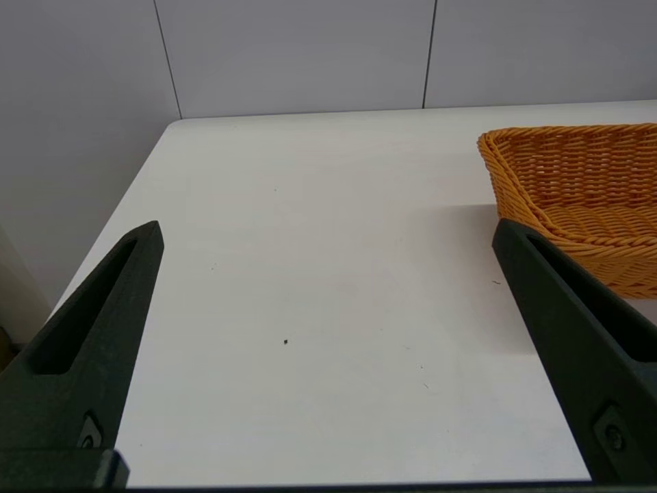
So how far away from us is the surface at 313,352 in this picture (millimeters)? Reply in plain English. -> Close to 356 millimetres.
Farther one, the surface at 84,34 or the surface at 626,413? Reply in plain English. -> It would be the surface at 84,34.
Estimate how far from the lens the surface at 460,264 is. (Unit: millimeters) Reply in plain English. -> The surface at 460,264 sits about 438 millimetres away.
What is the distance between the camera and the surface at 6,152 (millimeters)? Reply in plain English. -> Looks like 759 millimetres.
What's the depth of the surface at 577,358 in this frame (millimeters)? Reply in plain English. -> It's about 88 millimetres away.
In this picture, how far from the camera is the surface at 227,349 (millimeters)? Reply in plain English. -> The camera is 358 millimetres from the surface at 227,349.
How far is the surface at 227,349 from the surface at 460,264 (millimeters)? Reply in plain English. -> ~236 millimetres
